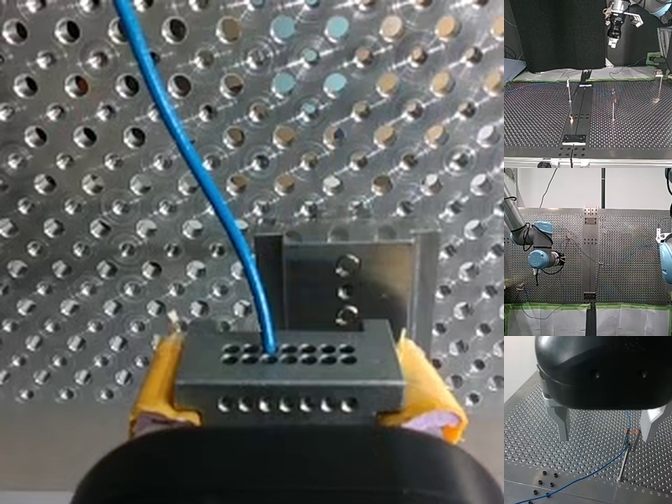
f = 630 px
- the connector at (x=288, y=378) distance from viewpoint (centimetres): 11.0
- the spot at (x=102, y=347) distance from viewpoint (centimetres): 30.6
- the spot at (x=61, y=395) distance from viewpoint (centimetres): 32.2
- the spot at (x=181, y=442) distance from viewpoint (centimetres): 8.3
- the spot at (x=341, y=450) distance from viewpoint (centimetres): 8.1
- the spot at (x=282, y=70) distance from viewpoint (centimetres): 24.3
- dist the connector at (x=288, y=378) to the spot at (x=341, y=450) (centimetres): 3.0
